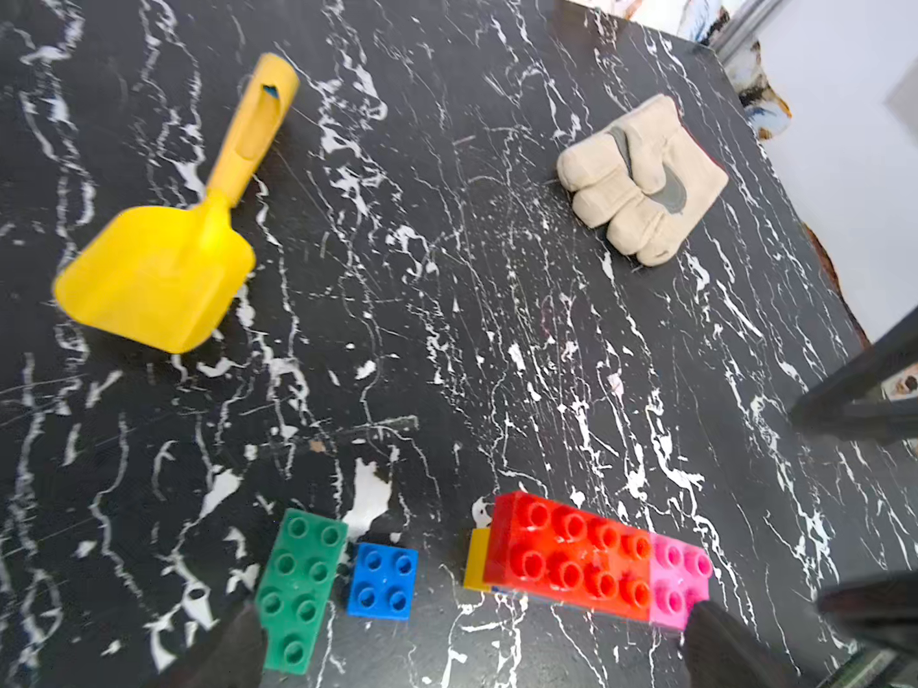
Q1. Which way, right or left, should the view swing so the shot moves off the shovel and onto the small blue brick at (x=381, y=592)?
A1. right

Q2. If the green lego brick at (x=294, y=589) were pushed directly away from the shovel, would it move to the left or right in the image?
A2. right

